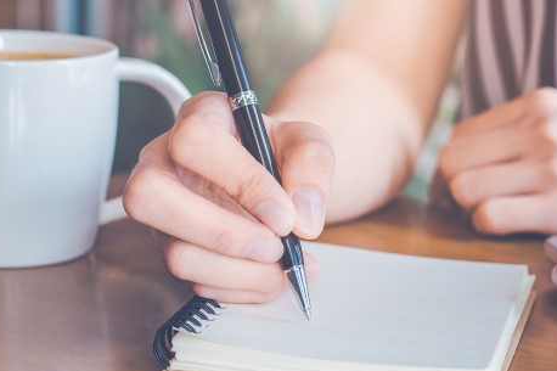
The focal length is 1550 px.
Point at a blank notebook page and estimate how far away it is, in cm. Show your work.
Pixel: (383, 313)
Endpoints: (176, 347), (524, 298)
Size in pixels = √((524 - 176)² + (347 - 298)²) = 351 px
Actual size ≈ 12.8 cm
Distance = focal length × actual size / size in pixels = 1550 × 12.8 / 351 = 56.5 cm
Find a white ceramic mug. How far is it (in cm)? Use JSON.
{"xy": [9, 142], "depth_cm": 61.2}
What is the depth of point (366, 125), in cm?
78.3
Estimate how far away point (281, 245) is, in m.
0.57
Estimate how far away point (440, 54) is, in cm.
91.3
